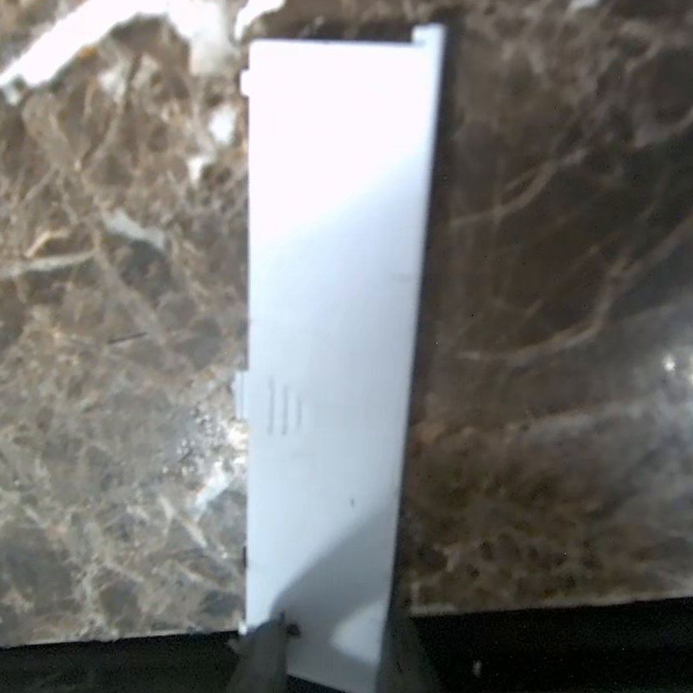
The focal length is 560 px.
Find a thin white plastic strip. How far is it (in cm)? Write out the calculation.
Pixel: (344, 101)
Edges: (288, 620), (345, 42)
Size in pixels = √((345 − 288)² + (620 − 42)²) = 581 px
True size ≈ 8.6 cm
Depth = focal length × true size / size in pixels = 560 × 8.6 / 581 = 8.3 cm
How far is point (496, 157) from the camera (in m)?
0.07
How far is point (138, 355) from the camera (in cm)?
9.6
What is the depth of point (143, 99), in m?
0.09
